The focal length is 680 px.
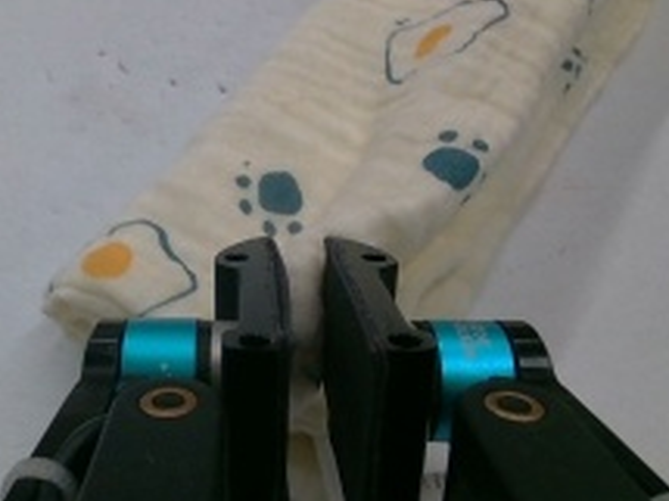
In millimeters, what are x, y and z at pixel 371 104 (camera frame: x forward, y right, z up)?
(166, 8, 35)

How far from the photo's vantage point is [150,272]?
123mm

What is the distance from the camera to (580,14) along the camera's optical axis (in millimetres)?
184

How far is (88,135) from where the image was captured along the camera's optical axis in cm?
16.8

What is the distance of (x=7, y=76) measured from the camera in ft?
0.588

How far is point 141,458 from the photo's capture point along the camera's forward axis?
60 mm

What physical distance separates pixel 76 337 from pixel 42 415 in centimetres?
1.6

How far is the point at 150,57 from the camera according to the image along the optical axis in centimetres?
18.8

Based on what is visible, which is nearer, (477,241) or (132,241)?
(132,241)

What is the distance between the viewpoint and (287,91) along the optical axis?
0.173m

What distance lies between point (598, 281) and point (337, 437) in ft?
0.276

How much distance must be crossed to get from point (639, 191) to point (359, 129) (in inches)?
2.65

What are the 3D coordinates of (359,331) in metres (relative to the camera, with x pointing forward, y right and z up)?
(0.084, 0.003, -0.010)

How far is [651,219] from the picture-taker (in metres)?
0.165

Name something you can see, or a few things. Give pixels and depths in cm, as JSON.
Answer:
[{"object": "cloth", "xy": [381, 138], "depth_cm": 15.2}]

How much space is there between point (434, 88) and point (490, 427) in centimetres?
10.4

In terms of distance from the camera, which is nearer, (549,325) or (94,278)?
(94,278)

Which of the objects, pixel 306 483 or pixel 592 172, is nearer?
pixel 306 483
